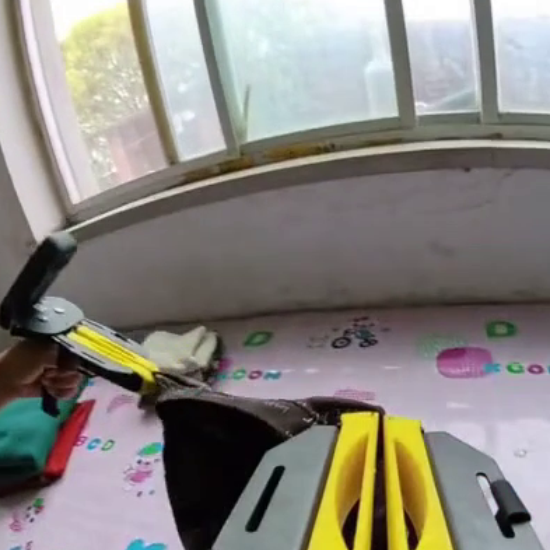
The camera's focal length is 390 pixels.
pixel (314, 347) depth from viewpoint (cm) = 110
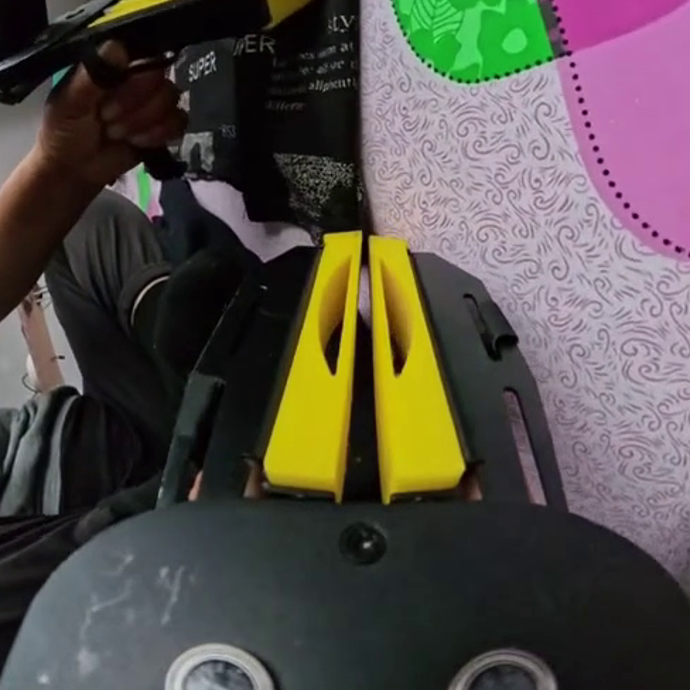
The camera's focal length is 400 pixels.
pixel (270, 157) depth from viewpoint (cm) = 23
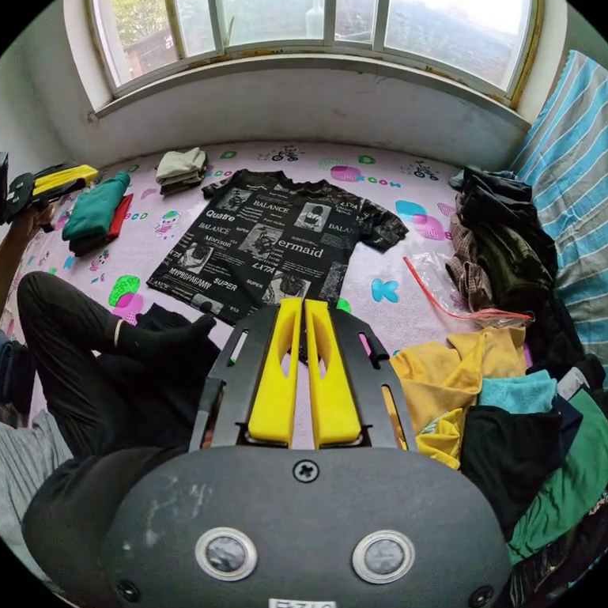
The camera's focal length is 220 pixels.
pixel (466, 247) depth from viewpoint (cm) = 64
